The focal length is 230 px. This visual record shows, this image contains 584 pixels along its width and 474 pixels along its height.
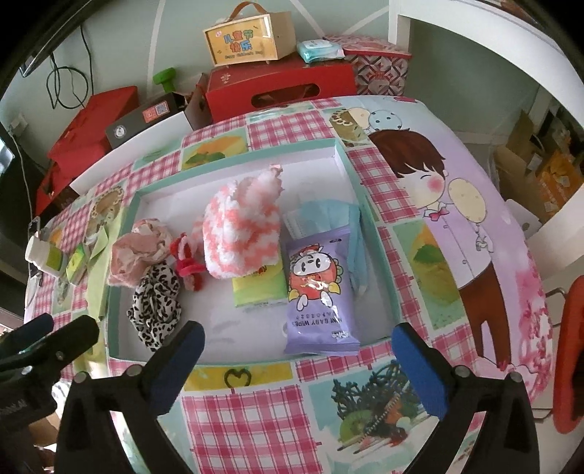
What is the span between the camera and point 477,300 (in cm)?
16.7

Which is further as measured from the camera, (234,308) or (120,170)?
(120,170)

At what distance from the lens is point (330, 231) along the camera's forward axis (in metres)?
0.18

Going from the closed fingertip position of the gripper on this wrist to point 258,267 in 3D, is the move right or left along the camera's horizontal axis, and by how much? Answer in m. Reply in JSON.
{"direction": "left", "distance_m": 0.028}

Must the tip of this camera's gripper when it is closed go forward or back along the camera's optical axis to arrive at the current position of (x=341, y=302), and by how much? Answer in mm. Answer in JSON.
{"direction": "forward", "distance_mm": 25}

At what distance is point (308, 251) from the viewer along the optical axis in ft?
0.59

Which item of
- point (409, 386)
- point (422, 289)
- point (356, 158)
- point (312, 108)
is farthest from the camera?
point (312, 108)

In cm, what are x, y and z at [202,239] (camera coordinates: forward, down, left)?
(21.1, -1.8, 9.4)

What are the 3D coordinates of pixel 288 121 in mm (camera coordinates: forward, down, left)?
(312, -216, 12)

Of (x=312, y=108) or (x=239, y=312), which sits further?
(x=312, y=108)

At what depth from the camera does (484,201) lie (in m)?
0.20

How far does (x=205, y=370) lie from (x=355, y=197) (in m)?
0.23

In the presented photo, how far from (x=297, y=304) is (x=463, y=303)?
6.36 inches

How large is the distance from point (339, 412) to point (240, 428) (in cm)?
9.0

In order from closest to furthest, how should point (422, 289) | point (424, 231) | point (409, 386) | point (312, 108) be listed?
point (409, 386) < point (422, 289) < point (424, 231) < point (312, 108)

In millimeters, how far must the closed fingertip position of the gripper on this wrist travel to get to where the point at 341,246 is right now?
68

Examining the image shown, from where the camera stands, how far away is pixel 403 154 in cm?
25.5

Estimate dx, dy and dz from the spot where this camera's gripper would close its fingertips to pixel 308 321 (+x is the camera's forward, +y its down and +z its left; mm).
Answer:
(34, 11, -8)

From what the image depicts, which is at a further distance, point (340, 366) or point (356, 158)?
point (356, 158)

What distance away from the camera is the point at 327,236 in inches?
7.07

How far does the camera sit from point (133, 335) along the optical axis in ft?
0.65

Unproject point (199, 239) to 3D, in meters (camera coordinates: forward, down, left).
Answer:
(0.214, -0.018, 0.099)

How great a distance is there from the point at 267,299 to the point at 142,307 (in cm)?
12.2

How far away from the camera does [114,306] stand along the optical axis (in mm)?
192

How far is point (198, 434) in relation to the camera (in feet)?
0.50

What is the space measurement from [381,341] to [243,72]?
572 millimetres

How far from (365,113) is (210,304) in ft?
1.18
